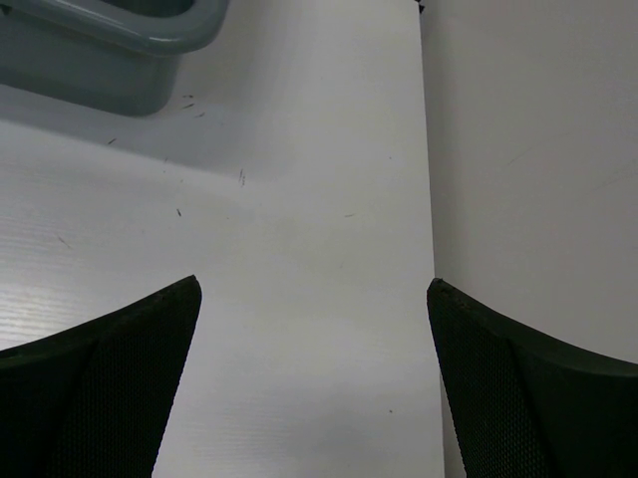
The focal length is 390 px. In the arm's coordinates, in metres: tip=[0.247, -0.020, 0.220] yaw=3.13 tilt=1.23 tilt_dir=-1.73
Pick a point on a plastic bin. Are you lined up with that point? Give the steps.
Plastic bin: at (107, 55)
Where the gripper would land if lowered straight down: (224, 331)
Gap right in the picture: about -0.111 m
Gap up in the picture: about 0.174 m
Picture right, in the arm's axes = (cos(yaw), sin(yaw)) = (cos(3.13), sin(3.13)) = (-1.000, 0.012)
Picture up, in the arm's axes = (-sin(yaw), cos(yaw)) = (-0.012, -1.000)
Move = gap right * picture right + gap up * picture up = -0.111 * (-1.000, 0.012) + 0.174 * (-0.012, -1.000) = (0.109, -0.175) m
New position = tip + move = (0.247, -0.020) + (0.109, -0.175) = (0.356, -0.195) m
Distance to move = sqrt(0.109^2 + (-0.175)^2) = 0.206 m
Lined up (within 0.02 m)? 0.206 >= 0.02, so no
